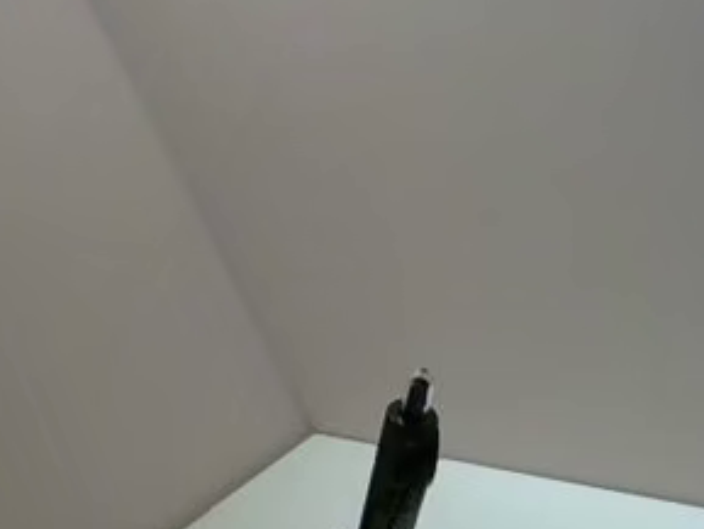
(1) What's the front-to-back distance from the spot at (507, 435) to the spot at (239, 469), relative to the camera, in millimeters?
Solution: 239
(2) How far off is the spot at (69, 415) from whoever took this picture, in millimeters?
Solution: 878
(3) The spot at (425, 35): less than 840 millimeters from camera?
Solution: yes
(4) From the camera's point of view, is the spot at (93, 420) more than 2000 millimeters away?
Solution: no
